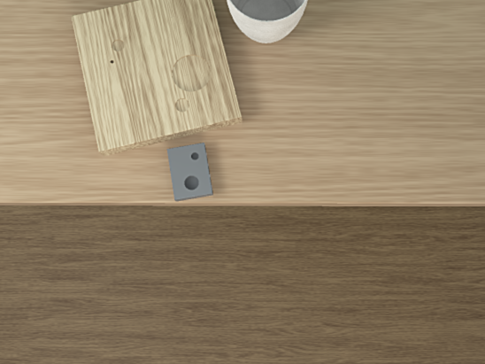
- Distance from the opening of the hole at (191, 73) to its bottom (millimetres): 4 millimeters
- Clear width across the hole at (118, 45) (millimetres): 16 millimeters
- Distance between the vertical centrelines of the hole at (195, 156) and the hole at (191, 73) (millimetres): 103 millimeters
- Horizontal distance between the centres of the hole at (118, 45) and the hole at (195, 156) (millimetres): 171 millimeters
